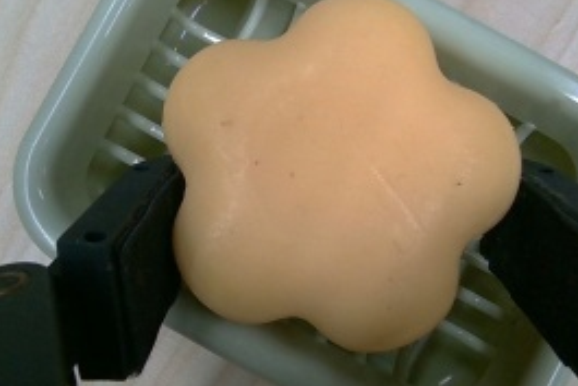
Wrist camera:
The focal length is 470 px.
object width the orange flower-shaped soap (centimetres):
6.0
